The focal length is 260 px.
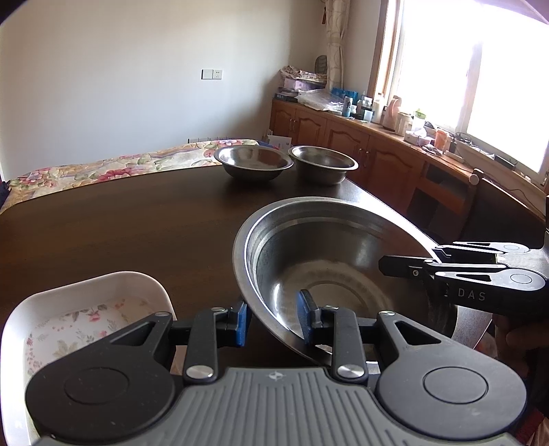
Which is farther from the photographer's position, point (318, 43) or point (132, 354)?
point (318, 43)

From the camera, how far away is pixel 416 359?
0.199 ft

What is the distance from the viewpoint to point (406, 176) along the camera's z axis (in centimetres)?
121.5

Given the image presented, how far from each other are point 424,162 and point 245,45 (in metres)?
1.703

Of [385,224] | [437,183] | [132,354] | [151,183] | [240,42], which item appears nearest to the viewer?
[132,354]

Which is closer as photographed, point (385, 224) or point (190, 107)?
point (385, 224)

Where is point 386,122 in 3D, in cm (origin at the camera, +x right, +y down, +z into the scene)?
(72.1, -77.1, 146.0)

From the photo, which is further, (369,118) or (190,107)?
(190,107)

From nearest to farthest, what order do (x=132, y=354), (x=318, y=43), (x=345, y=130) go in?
(x=132, y=354), (x=345, y=130), (x=318, y=43)

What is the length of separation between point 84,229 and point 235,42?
2116 millimetres

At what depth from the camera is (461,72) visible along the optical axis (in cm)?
107.9

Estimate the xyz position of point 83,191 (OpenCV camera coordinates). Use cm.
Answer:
(-32.4, -7.9, 33.3)

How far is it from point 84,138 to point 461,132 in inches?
106.47

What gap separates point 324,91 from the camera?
6.132 ft

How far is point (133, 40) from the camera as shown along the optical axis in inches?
48.49

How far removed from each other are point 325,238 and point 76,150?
7.085ft

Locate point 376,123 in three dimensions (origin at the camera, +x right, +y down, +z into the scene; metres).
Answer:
(0.710, -0.829, 1.609)

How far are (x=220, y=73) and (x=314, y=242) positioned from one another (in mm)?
2106

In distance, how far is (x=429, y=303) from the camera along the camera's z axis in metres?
0.171

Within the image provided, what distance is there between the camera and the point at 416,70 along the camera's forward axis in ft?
4.495

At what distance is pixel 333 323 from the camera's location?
102 mm

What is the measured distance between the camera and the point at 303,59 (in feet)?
6.508

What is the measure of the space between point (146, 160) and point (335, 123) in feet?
3.947
